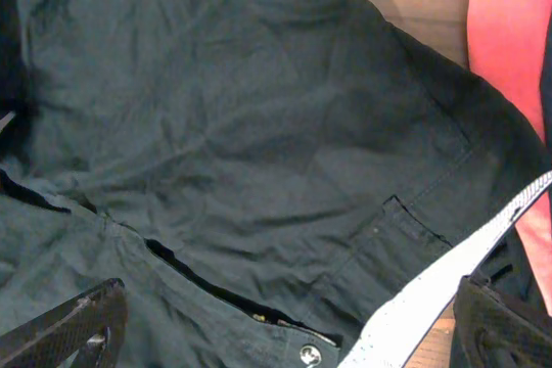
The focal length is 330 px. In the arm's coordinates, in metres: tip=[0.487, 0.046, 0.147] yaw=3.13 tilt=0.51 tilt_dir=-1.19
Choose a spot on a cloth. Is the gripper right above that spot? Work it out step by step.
Cloth: pixel (508, 21)
Where the gripper would land: (334, 238)
Gap right in the image ≈ 0.111 m
Gap up in the image ≈ 0.140 m
Image right, in the arm's axes = (cos(yaw), sin(yaw)) = (cos(3.13), sin(3.13)) = (-1.000, 0.012)
Image up, in the arm's axes = (-sin(yaw), cos(yaw)) = (-0.012, -1.000)
Move = gap right × image right + gap up × image up = 0.111 × (-1.000, 0.012) + 0.140 × (-0.012, -1.000) = (-0.113, -0.139) m
Goal = tip + move = (0.487, 0.046) + (-0.113, -0.139) = (0.374, -0.093) m
Length of the move = √((-0.113)² + (-0.139)²) = 0.179 m
Lined up (within 0.02 m)? 0.179 ≥ 0.02, so no
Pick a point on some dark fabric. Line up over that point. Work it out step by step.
Dark fabric: pixel (256, 134)
Where the gripper would land: (334, 238)
Gap right in the image ≈ -0.060 m
Gap up in the image ≈ 0.079 m
Image right, in the arm's axes = (cos(yaw), sin(yaw)) = (cos(3.13), sin(3.13)) = (-1.000, 0.012)
Image up, in the arm's axes = (-sin(yaw), cos(yaw)) = (-0.012, -1.000)
Move = gap right × image right + gap up × image up = -0.060 × (-1.000, 0.012) + 0.079 × (-0.012, -1.000) = (0.059, -0.080) m
Goal = tip + move = (0.487, 0.046) + (0.059, -0.080) = (0.546, -0.034) m
Length of the move = √(0.059² + (-0.080)²) = 0.099 m
Already lined up (within 0.02 m)? 0.099 ≥ 0.02, so no
